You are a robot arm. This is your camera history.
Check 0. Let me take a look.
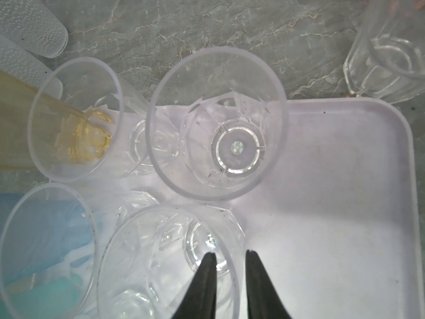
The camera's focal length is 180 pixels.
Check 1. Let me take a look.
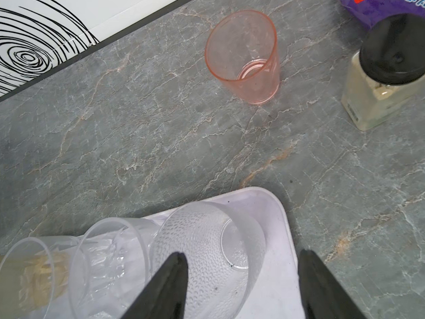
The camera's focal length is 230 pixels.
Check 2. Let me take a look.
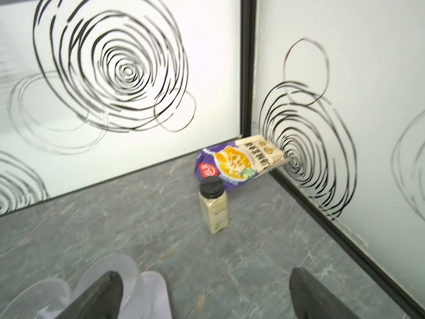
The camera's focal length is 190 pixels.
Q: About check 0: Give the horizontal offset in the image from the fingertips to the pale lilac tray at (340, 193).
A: 101 mm to the right
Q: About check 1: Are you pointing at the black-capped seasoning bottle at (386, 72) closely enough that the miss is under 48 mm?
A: no
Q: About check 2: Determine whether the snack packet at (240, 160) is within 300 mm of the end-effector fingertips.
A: no
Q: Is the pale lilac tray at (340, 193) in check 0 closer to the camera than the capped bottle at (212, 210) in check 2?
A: yes
